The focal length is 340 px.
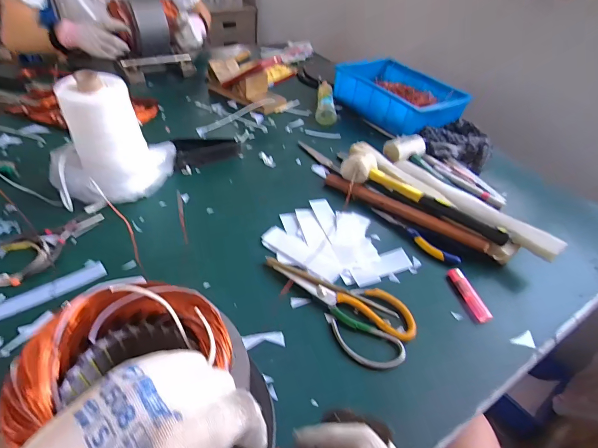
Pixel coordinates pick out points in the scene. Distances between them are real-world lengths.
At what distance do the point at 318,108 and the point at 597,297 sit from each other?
624mm

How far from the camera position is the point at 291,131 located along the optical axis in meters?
0.763

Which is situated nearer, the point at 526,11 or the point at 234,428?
the point at 234,428

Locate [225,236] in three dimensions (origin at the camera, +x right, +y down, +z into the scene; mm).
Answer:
(-109, 18, 496)

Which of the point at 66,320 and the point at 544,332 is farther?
the point at 544,332

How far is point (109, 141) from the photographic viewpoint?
0.477 metres

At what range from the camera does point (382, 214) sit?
56.2 centimetres

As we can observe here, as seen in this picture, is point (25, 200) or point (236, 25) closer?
point (25, 200)

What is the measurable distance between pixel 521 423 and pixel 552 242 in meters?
0.777

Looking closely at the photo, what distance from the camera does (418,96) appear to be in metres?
0.805

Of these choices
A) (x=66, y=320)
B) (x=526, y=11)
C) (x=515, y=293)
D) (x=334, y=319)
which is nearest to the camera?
(x=66, y=320)

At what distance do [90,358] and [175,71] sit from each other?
1013 mm

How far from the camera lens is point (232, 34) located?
2.427m

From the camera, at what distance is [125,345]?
260mm

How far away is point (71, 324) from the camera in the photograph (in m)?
0.220

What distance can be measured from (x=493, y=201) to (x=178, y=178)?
1.876ft

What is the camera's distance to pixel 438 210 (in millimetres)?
544

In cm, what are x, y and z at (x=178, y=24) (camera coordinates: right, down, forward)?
(-31.3, -51.8, 87.2)

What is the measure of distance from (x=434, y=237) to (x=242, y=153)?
383 mm

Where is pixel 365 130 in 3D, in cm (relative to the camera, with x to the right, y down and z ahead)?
(15.9, -22.3, 80.6)

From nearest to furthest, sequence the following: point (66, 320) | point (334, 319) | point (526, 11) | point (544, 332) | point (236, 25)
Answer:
point (66, 320), point (334, 319), point (544, 332), point (526, 11), point (236, 25)

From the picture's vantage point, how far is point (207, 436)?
0.146 meters

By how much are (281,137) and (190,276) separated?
404 millimetres
